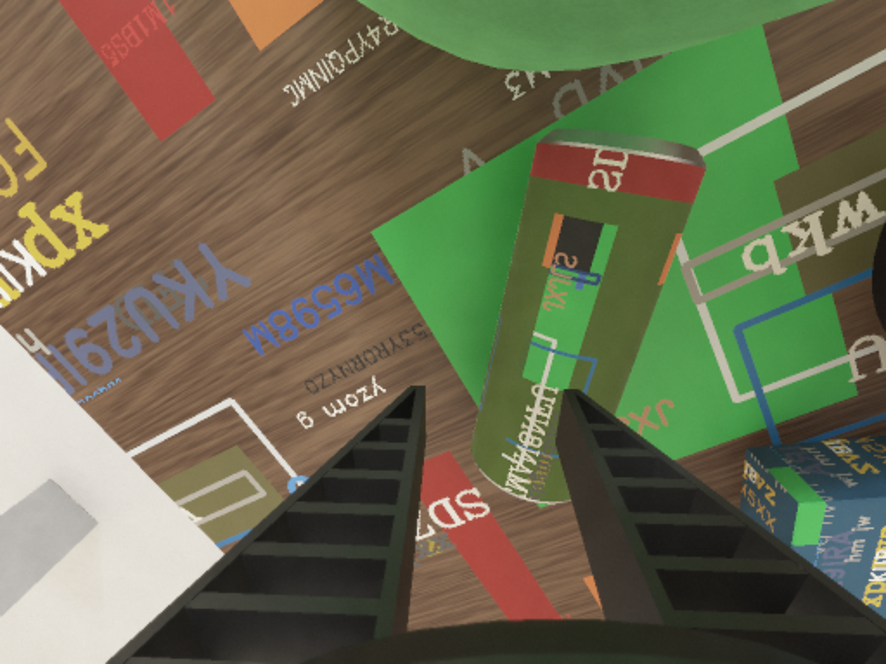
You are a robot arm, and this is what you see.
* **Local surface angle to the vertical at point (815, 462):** 0°
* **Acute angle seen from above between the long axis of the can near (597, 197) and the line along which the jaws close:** 82°
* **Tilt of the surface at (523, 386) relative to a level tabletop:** 36°
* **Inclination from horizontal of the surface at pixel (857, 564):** 0°
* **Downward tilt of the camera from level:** 67°
